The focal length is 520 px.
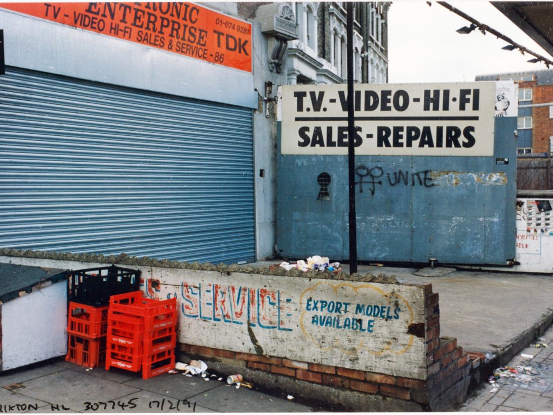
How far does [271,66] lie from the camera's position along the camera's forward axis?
1435 centimetres

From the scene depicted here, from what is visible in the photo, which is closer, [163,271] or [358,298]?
[358,298]

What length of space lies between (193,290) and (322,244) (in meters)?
8.45

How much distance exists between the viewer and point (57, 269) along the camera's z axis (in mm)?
6049

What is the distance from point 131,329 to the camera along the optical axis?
5.17 m

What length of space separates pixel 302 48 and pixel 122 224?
8200 mm

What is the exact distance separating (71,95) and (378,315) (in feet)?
24.1

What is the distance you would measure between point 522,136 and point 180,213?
3165 cm

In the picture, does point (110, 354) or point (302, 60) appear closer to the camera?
point (110, 354)

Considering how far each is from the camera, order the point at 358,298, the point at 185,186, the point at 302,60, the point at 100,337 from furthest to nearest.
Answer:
the point at 302,60
the point at 185,186
the point at 100,337
the point at 358,298

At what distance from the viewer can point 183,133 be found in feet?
38.9

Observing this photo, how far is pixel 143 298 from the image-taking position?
587cm

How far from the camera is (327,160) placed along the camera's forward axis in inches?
533

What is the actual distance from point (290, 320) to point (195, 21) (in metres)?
8.82

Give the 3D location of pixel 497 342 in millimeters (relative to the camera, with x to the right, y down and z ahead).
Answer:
(2744, 1676, 6466)

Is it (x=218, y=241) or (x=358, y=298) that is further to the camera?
(x=218, y=241)

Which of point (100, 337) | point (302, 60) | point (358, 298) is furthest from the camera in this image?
point (302, 60)

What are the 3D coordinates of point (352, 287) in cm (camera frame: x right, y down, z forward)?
(69, 72, 471)

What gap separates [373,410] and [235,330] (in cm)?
156

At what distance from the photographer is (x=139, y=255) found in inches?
427

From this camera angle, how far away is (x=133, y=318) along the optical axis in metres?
5.16

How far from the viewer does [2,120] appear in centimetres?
839

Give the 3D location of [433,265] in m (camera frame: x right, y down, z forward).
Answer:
(3.91, 1.44, 12.96)
